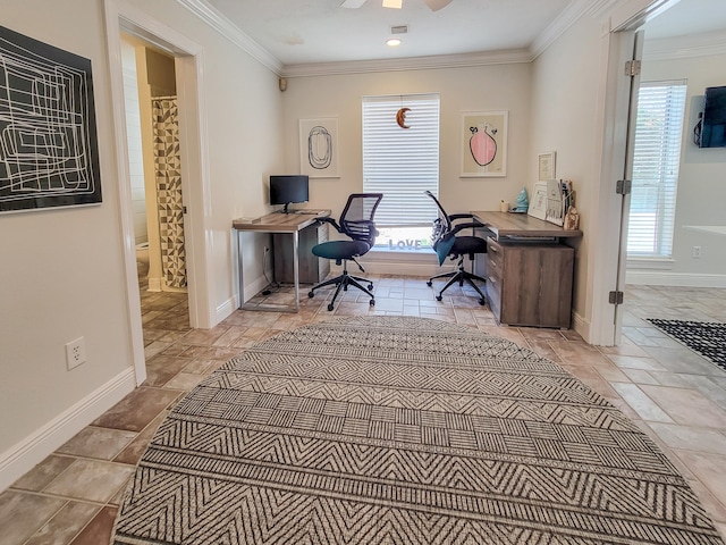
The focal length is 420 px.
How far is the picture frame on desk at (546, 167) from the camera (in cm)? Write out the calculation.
Endpoints: (547, 151), (546, 180)
True size: about 27.6 cm
Apparent size = sqrt((547 - 546)^2 + (180 - 151)^2) = 29 px
Depth = focal length * true size / apparent size = 420 * 27.6 / 29 = 399.7 cm
